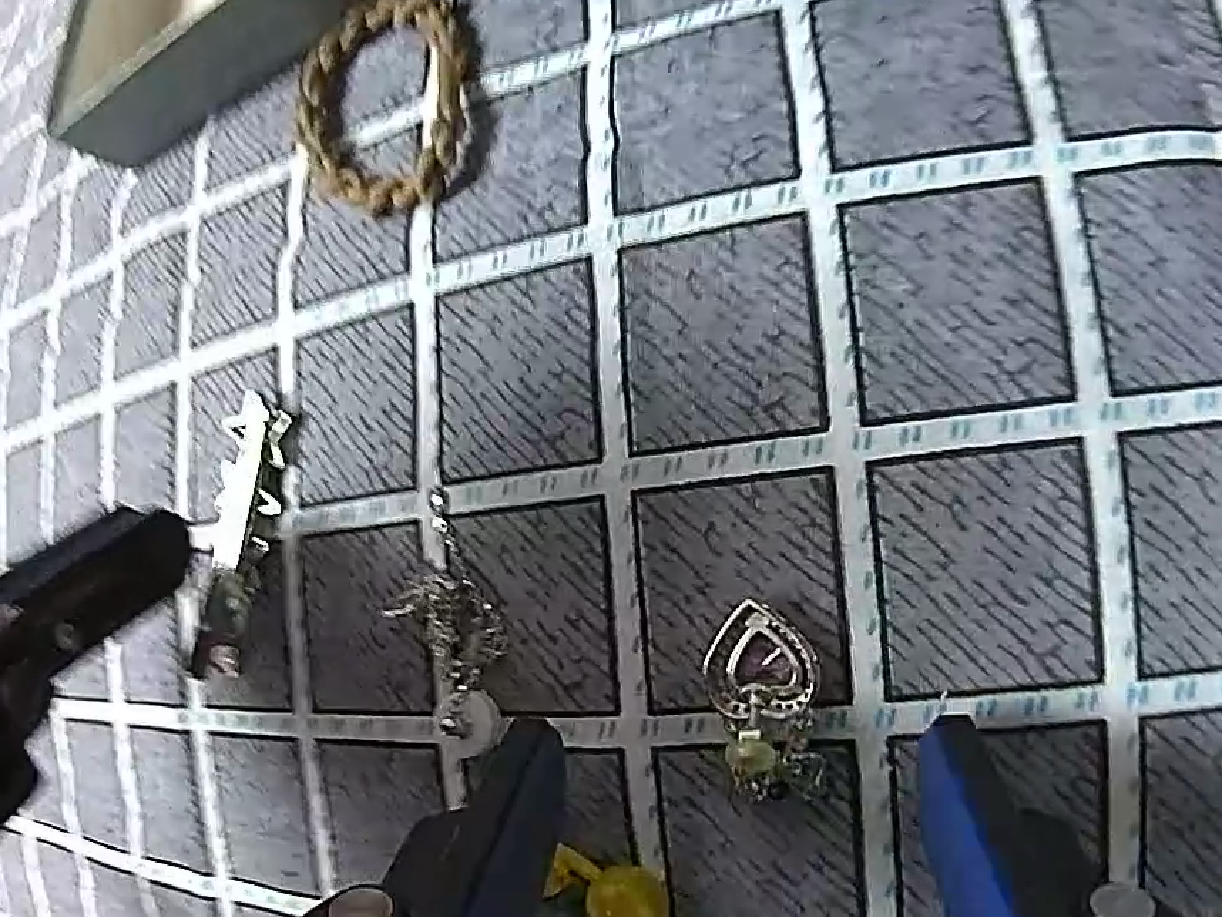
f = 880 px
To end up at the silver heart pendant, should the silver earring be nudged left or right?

right

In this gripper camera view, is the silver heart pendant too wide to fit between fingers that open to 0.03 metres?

nope

